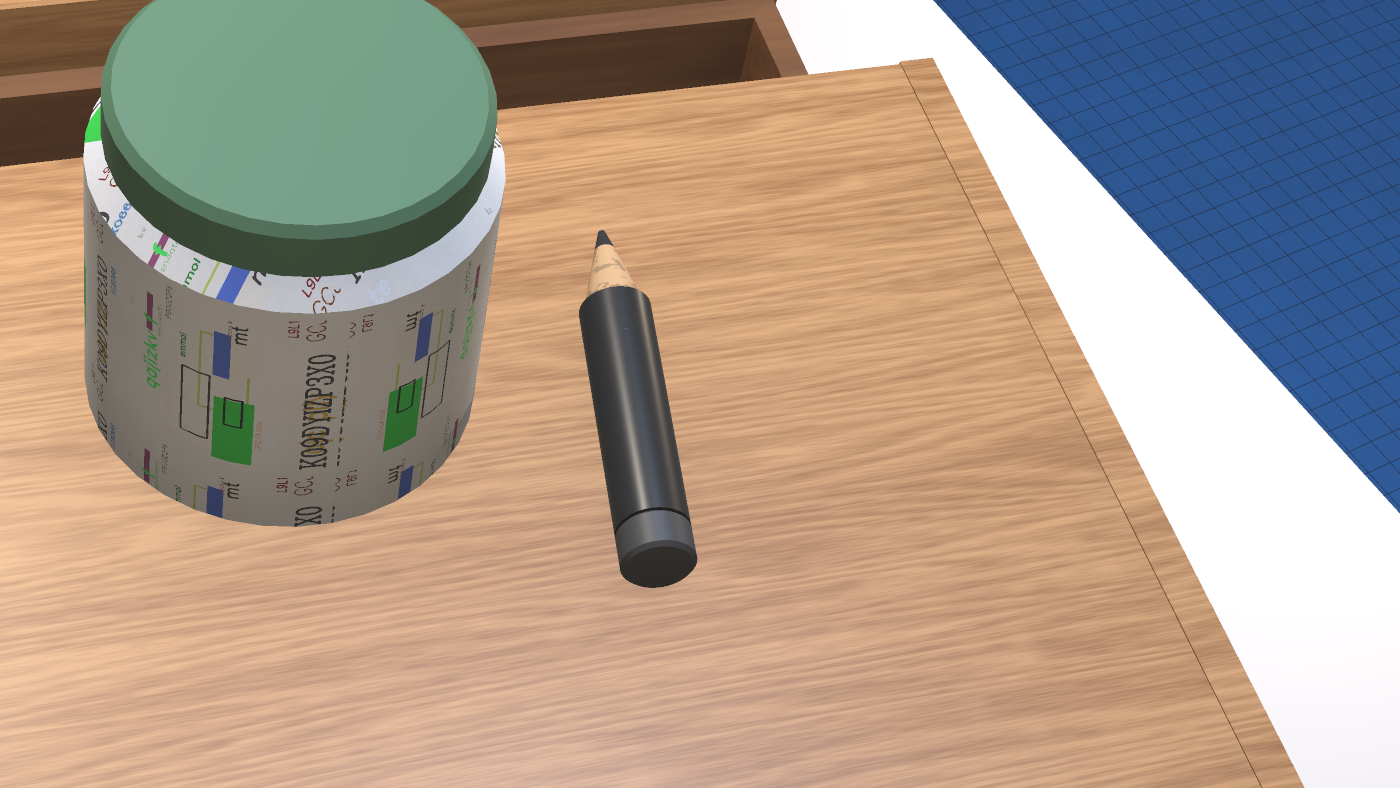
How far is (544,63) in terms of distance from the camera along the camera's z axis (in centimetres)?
82.7

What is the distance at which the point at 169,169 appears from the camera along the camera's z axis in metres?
0.58

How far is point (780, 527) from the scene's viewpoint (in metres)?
0.67

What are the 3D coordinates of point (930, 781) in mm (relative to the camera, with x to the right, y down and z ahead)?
(50, 83, 635)

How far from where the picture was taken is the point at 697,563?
2.176 feet

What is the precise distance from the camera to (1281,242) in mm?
2287

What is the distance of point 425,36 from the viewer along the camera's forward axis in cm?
62.0

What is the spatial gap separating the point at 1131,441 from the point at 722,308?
2.028ft

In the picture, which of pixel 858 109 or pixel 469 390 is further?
pixel 858 109

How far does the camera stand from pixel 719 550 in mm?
667

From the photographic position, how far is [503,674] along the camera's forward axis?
25.02 inches

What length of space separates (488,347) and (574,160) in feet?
0.22

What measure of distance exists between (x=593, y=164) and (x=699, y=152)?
28mm

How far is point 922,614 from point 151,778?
17.5 cm

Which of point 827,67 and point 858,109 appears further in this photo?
point 827,67

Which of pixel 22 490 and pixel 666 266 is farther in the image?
pixel 666 266

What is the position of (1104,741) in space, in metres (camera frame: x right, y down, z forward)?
(0.089, 0.076, 0.649)
